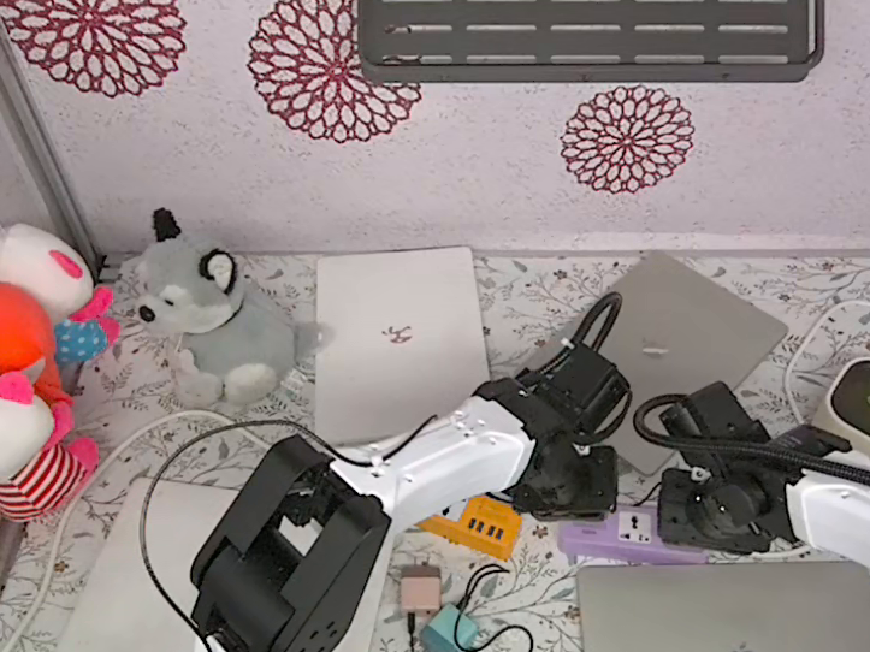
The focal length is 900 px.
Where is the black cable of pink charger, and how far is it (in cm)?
(412, 623), 90.2 cm
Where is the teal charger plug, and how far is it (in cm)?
(451, 634), 86.7 cm
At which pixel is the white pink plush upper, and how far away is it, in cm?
(35, 261), 95.6 cm
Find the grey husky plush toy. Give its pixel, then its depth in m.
(238, 345), 1.012 m
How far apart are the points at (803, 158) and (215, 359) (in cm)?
78.2
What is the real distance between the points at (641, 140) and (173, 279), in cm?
60.1
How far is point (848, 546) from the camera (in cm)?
60.0
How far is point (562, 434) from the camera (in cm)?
71.3
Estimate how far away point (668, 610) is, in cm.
91.5
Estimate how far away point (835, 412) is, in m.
0.994
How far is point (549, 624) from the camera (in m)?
0.909
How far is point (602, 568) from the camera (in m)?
0.946
